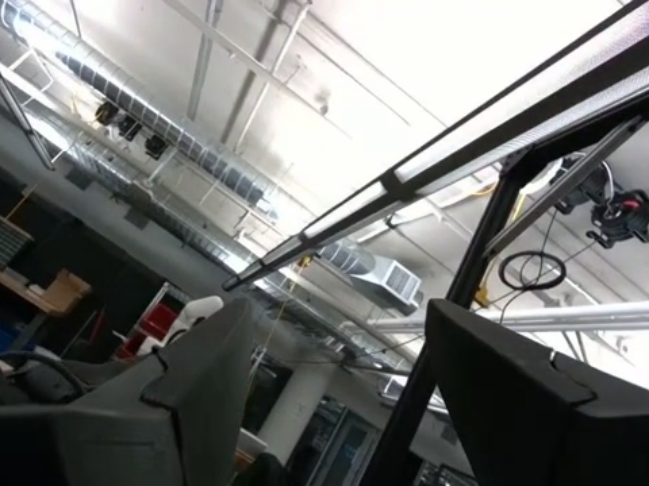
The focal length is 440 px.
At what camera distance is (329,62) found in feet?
9.11

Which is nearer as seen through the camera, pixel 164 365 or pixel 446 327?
pixel 164 365

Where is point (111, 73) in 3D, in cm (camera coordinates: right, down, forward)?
(-188.0, -149.9, 376.1)

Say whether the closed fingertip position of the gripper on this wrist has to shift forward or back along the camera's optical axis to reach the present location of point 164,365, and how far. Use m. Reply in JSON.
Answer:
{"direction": "back", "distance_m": 0.040}

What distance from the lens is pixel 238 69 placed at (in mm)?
3284

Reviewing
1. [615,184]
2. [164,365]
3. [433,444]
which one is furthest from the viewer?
[433,444]

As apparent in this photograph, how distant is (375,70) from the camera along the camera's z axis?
2.65m

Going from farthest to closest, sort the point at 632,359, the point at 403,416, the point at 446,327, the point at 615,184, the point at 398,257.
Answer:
the point at 398,257
the point at 632,359
the point at 615,184
the point at 403,416
the point at 446,327

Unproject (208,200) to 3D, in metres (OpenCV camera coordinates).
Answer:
(-1.307, -0.481, 4.889)

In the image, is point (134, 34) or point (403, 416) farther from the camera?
point (134, 34)

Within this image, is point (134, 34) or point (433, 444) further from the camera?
point (433, 444)

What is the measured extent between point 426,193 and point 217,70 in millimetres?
2202

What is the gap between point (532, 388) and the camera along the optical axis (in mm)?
66

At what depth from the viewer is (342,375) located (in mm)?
5799

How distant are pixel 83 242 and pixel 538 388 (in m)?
5.28

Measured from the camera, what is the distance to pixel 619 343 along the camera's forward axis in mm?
3190

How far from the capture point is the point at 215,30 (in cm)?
290.9

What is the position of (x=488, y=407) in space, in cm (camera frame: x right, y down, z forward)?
(2.9, 2.9, 7.9)

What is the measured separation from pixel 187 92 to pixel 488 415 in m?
4.21

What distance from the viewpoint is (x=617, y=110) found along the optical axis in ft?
2.38

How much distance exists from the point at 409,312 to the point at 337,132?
1.82 m

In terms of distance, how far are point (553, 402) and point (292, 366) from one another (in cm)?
570.2

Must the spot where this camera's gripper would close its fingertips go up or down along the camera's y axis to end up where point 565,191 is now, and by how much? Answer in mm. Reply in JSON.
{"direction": "up", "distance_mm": 107}

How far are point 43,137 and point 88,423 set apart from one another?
5699 mm

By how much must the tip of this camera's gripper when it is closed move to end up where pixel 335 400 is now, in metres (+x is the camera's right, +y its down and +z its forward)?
(0.139, 2.000, 5.495)

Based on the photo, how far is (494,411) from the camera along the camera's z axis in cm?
7.7

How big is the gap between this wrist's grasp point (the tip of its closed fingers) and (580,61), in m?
1.43
